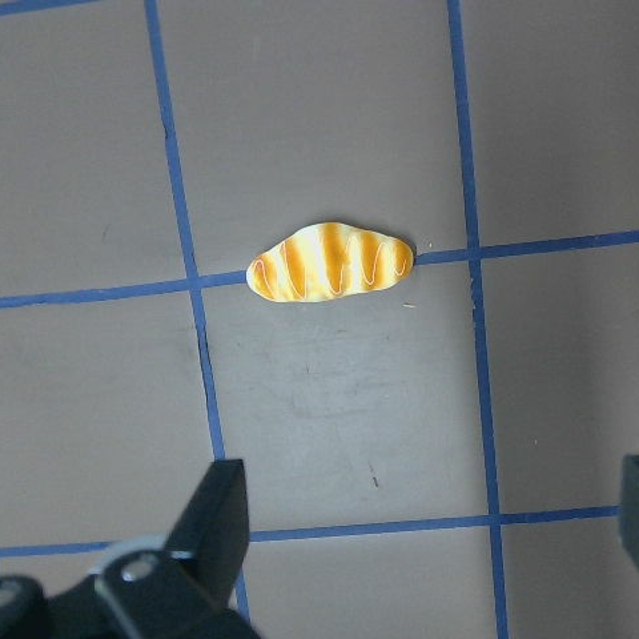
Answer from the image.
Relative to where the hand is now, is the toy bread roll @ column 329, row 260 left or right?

left

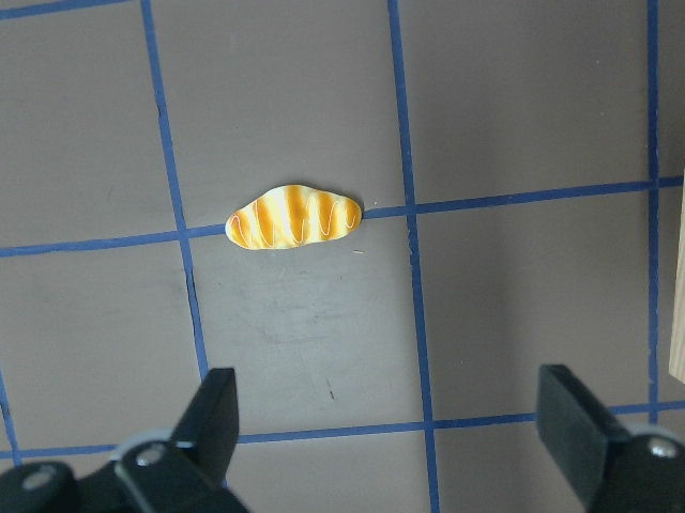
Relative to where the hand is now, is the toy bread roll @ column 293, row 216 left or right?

left

